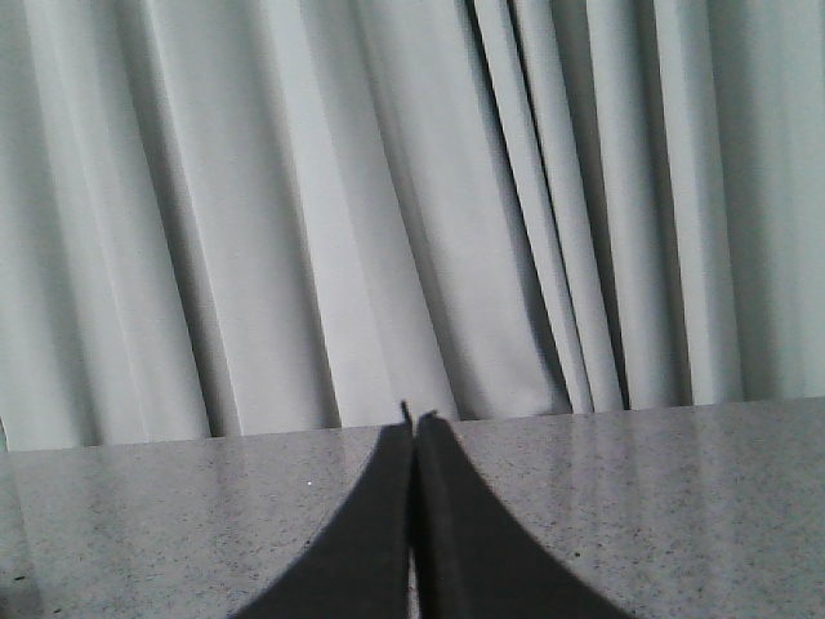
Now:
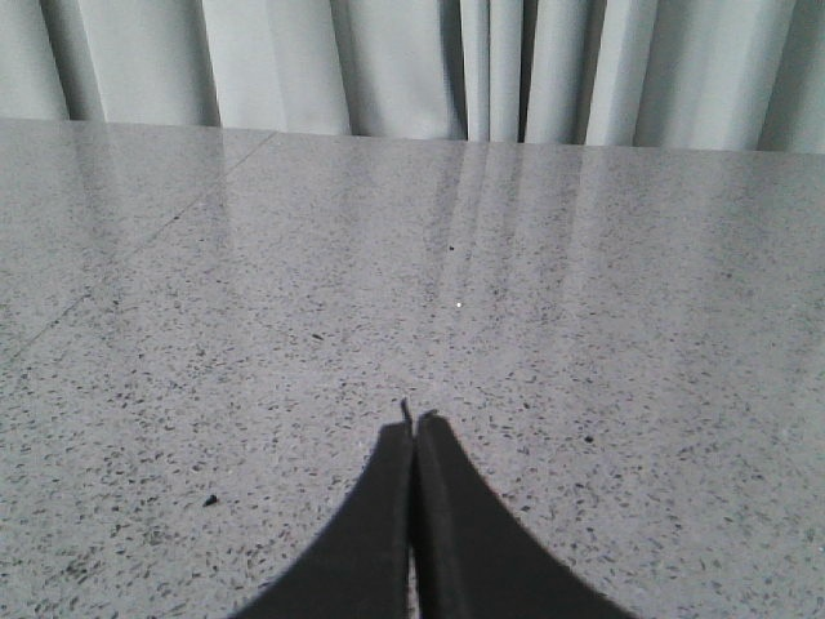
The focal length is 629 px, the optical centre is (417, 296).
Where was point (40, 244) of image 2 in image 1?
[189, 587]
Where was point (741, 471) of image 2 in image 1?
out of view
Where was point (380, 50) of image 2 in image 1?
[477, 341]
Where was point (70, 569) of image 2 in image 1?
out of view
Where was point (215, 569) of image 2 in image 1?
out of view
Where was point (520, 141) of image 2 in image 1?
[625, 409]
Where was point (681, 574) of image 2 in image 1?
out of view
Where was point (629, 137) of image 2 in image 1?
[738, 392]
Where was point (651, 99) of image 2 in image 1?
[751, 353]
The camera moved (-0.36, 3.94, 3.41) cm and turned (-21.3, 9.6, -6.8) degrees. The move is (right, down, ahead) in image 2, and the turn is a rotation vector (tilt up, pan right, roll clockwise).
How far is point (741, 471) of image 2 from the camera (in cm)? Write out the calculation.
Same point in image 1: out of view, so can't triangulate
Depth by eye ~ 22.1 cm
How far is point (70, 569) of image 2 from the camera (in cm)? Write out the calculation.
Same point in image 1: out of view, so can't triangulate
Depth by eye ~ 18.1 cm
